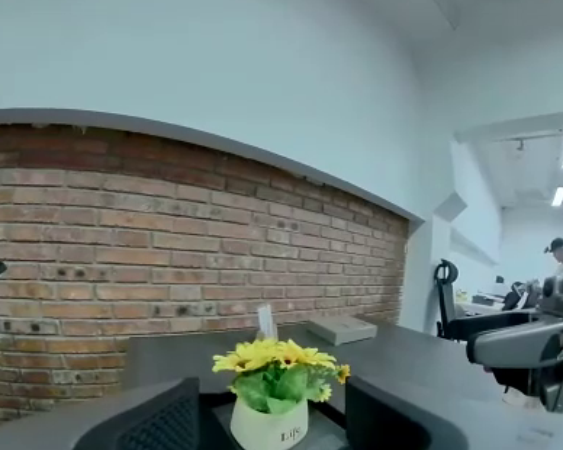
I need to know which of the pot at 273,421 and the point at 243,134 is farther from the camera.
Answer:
the point at 243,134
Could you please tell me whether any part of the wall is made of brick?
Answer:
Yes, part of the wall is made of brick.
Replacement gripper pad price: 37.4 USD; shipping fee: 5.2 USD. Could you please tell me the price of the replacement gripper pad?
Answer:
The replacement gripper pad costs 37.4 USD.
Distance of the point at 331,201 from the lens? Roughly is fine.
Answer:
110 cm
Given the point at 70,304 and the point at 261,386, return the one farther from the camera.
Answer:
the point at 70,304
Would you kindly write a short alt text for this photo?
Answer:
A white pot of yellow artificial-looking flowers sits between dark gripper jaws, with a dark table and a wall behind it.
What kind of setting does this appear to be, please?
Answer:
An indoor office or workshop
